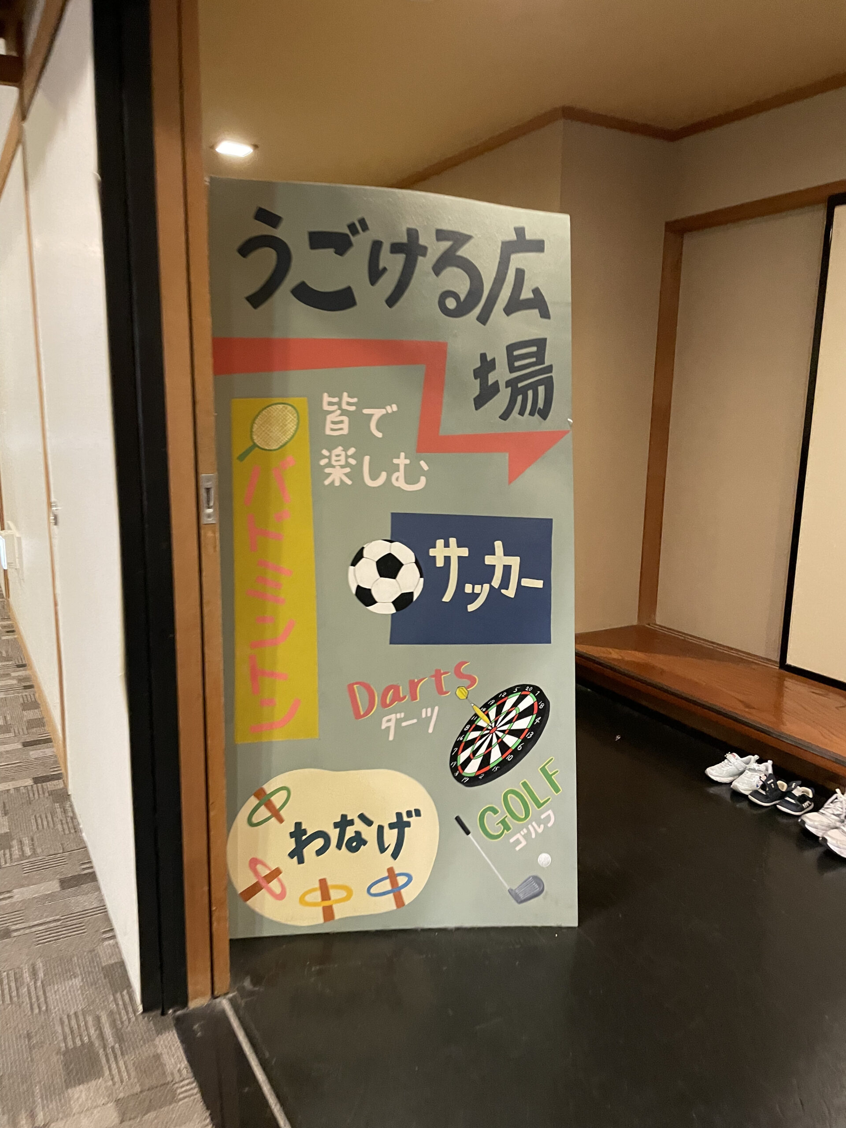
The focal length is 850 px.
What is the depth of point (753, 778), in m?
3.01
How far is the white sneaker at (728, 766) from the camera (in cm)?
312.3
